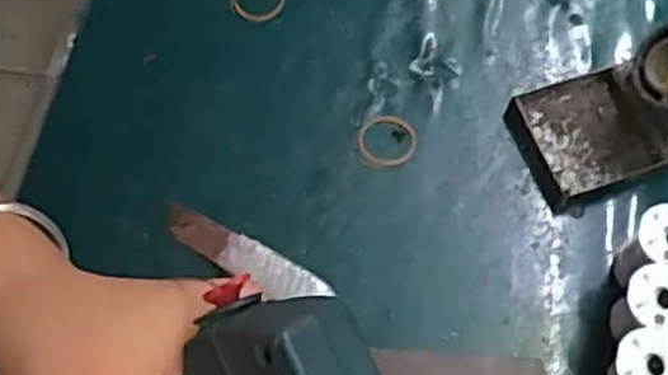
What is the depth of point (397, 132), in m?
0.461
